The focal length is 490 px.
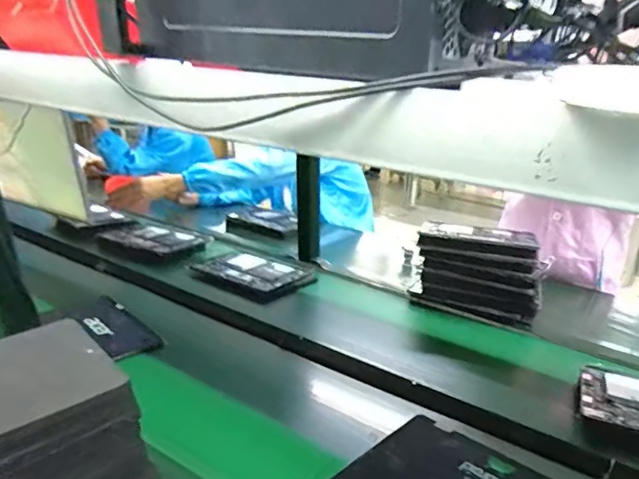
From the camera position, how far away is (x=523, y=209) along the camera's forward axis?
1247 millimetres

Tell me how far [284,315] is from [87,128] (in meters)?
1.298

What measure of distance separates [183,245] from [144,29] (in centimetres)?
96.8

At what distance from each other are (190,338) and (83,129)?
1402mm

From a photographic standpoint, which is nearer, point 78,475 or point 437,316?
point 78,475

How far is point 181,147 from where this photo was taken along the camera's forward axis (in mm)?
2041

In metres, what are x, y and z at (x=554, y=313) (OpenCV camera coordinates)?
(0.637, 0.200, 1.240)

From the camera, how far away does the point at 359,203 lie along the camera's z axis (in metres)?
1.824

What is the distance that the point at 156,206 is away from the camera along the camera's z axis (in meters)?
1.719

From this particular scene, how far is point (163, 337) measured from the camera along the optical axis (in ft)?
3.103

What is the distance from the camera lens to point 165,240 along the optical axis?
139.5 centimetres

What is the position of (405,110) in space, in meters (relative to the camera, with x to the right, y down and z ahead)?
(0.054, -0.077, 0.306)

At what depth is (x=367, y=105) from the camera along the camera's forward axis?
31.9cm

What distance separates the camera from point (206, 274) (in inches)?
47.65

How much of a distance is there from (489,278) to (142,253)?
852 mm

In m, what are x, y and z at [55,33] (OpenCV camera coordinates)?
(-0.298, -0.231, 0.638)

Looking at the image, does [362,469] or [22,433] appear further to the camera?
[362,469]

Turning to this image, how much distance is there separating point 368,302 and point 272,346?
30.5 centimetres

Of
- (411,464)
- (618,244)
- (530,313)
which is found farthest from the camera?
(618,244)

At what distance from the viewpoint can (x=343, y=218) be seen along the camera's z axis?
1813 mm

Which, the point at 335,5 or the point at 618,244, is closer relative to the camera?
the point at 335,5

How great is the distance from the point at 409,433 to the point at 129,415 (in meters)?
0.295

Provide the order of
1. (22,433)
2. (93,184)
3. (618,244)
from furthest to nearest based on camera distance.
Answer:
(93,184) > (618,244) > (22,433)
